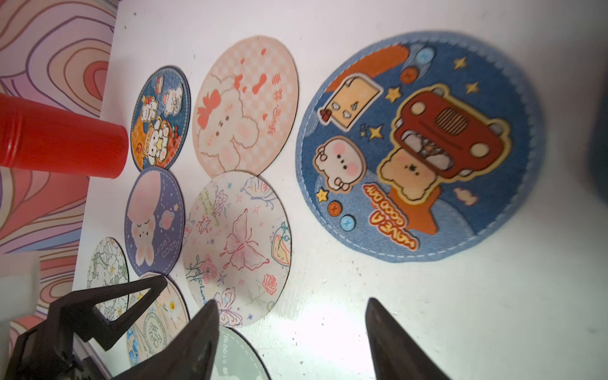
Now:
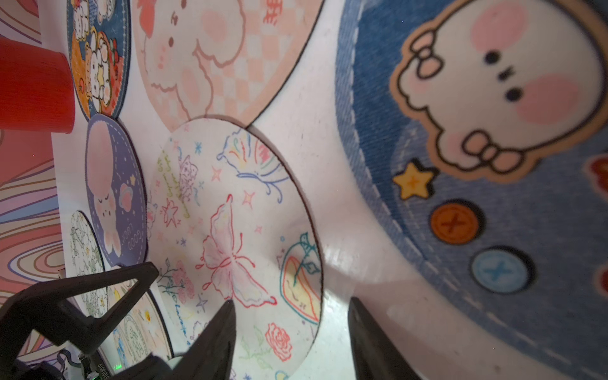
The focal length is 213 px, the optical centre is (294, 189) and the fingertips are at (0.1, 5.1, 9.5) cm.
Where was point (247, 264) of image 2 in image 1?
[254, 245]
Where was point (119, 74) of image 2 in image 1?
[176, 144]
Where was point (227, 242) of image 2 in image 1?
[242, 235]
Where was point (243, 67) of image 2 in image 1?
[257, 150]
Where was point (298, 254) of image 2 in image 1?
[280, 233]
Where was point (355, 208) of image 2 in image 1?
[303, 208]
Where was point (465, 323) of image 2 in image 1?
[341, 245]
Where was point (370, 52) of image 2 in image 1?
[306, 150]
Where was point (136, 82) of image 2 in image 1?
[189, 150]
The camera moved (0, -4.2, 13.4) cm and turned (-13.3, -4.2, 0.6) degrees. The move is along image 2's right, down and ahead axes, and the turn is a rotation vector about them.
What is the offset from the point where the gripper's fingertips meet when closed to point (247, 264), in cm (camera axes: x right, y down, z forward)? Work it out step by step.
In image 1: (254, 245)
Lens distortion: small
With the camera's turn undone = (254, 245) rotated by (13.3, 4.2, -0.6) degrees = (271, 194)
Parallax in y = 194 - 264 = -70 px
Pixels from centre = 194 - 189 = 5 px
Depth = (focal length * move down - pixels from centre * move ahead) / parallax = (213 * (-4.2) - 5 * 13.4) / (-70) = (-894.6 - 67) / (-70) = -961.6 / (-70) = 13.7 cm
Right of the camera ~ -3.0 cm
Down from the camera ~ 4.5 cm
From the fingertips = (right, down, depth) - fingertips = (-3.0, 4.5, 13.7) - (0.1, 5.1, 9.5) = (-3.1, -0.6, 4.2) cm
If I closed now, would that point be between the fingertips? no
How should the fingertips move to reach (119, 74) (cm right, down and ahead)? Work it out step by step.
In image 1: (176, 144)
Lens distortion: small
With the camera's turn undone = (176, 144) rotated by (13.3, 4.2, -0.6) degrees = (187, 93)
Parallax in x = 187 - 119 = 68 px
Pixels from centre = 187 - 294 = -107 px
Depth = (focal length * move right - pixels from centre * move ahead) / parallax = (213 * 0 - (-107) * 13.4) / 68 = (0 - (-1433.8)) / 68 = 1433.8 / 68 = 21.1 cm
Right of the camera ~ -17.3 cm
Down from the camera ~ -10.7 cm
From the fingertips = (right, down, depth) - fingertips = (-17.3, -10.7, 21.1) - (0.1, 5.1, 9.5) = (-17.4, -15.8, 11.6) cm
If I closed now, would that point be between the fingertips? no
